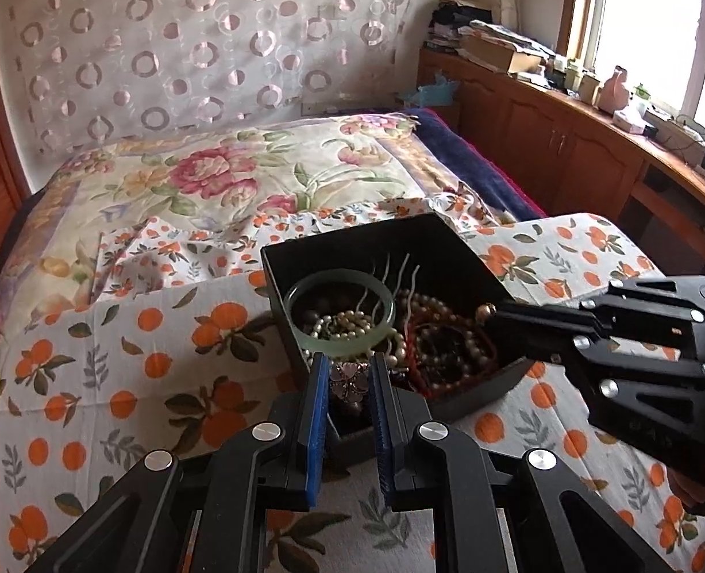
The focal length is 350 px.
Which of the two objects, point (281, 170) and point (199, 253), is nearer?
point (199, 253)

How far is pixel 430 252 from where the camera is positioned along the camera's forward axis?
0.828ft

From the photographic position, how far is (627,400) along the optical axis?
91mm

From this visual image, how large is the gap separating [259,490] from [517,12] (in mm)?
2317

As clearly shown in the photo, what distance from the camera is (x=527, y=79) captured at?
1299 mm

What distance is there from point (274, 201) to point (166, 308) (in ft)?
2.034

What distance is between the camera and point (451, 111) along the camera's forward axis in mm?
1683

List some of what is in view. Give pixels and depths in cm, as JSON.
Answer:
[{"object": "small silver flower-shaped ornament", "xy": [350, 380], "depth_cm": 18.4}, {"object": "black box", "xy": [457, 253], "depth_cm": 23.3}]

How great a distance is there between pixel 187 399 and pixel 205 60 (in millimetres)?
1891

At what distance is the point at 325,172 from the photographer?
95.0 cm

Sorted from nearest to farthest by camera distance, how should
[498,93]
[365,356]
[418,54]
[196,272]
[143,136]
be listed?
[365,356], [196,272], [498,93], [143,136], [418,54]

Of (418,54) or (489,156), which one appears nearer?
(489,156)

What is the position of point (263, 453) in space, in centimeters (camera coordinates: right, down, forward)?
(-2.0, 3.8, 7.3)

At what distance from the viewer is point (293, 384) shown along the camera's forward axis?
0.211 m

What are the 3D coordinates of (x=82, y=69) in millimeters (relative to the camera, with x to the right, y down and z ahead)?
(-1403, -1113, 1159)

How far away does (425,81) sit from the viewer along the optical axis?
189.4 centimetres

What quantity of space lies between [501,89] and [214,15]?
4.882ft

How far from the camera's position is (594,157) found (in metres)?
1.076
